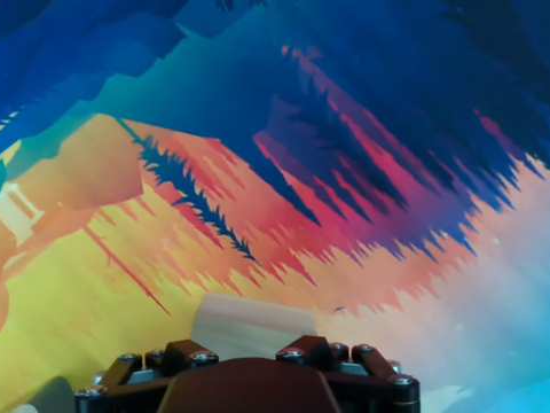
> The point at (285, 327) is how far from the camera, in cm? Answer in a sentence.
Its depth is about 27.9 cm.
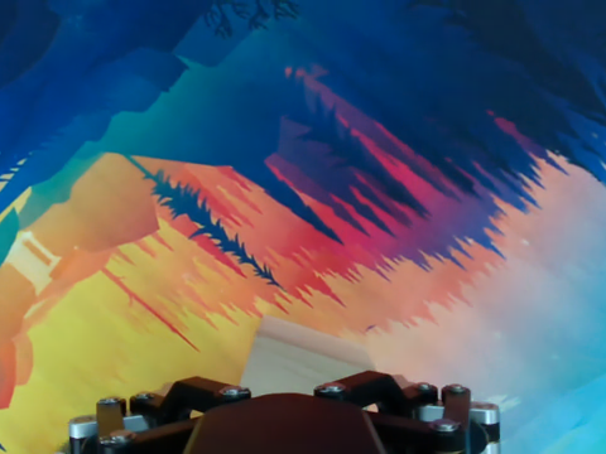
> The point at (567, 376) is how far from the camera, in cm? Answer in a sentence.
Its depth is about 31.9 cm.
